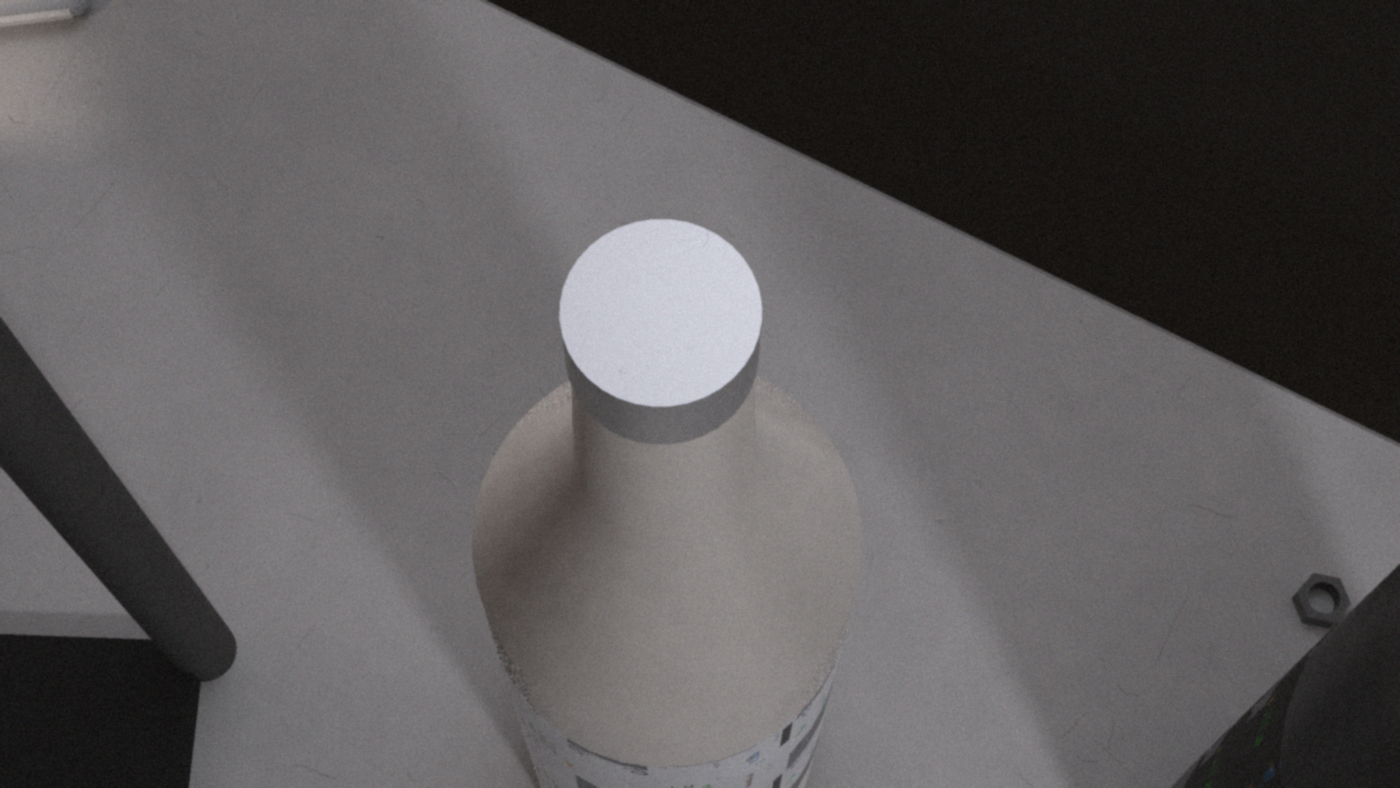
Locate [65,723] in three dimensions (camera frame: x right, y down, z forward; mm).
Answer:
(-168, 87, 615)

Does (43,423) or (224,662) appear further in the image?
(224,662)

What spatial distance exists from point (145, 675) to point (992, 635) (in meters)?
0.229

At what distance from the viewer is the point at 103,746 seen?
613mm

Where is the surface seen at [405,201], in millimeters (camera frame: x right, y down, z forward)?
(-86, -56, 680)

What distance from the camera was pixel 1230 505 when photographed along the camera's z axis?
0.649 m

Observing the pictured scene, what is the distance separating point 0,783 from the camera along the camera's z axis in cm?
60.9

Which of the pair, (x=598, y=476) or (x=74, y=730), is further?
(x=74, y=730)

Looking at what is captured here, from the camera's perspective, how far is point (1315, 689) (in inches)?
17.65

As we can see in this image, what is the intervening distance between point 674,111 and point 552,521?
0.298m

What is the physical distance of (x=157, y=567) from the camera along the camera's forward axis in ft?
1.779

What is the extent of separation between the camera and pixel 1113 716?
0.628 meters

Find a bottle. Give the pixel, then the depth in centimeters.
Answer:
(667, 535), 39.5 centimeters

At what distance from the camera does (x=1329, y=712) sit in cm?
43.2

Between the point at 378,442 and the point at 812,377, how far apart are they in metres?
0.124

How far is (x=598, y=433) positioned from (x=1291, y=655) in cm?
33.1

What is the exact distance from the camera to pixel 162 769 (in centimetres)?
61.1

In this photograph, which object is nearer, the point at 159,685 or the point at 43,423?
the point at 43,423
